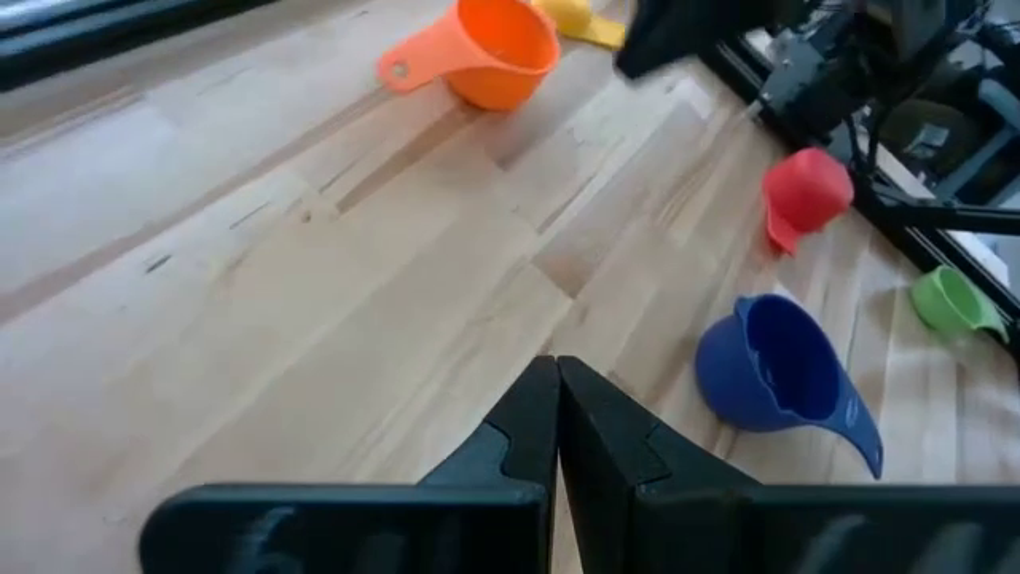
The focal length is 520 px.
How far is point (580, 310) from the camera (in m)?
0.335
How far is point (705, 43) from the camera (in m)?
0.259
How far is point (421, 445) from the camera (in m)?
0.253
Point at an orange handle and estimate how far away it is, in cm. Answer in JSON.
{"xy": [437, 53], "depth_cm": 31.6}
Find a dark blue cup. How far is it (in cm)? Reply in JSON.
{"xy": [784, 380], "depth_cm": 36.0}
